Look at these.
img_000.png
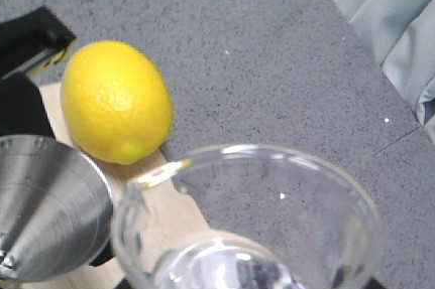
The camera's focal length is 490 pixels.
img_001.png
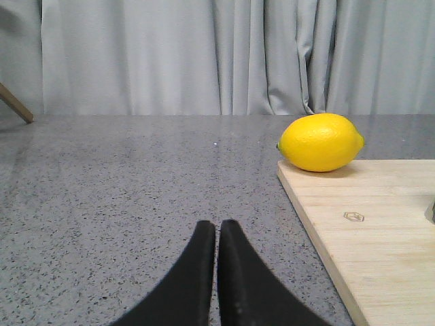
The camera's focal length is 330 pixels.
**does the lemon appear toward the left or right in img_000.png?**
left

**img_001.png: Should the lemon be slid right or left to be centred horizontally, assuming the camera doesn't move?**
left

